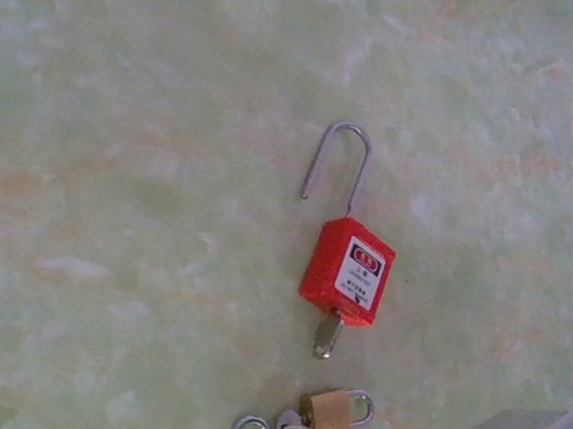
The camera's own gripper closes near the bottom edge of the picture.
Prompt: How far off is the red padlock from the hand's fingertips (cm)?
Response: 18.6 cm

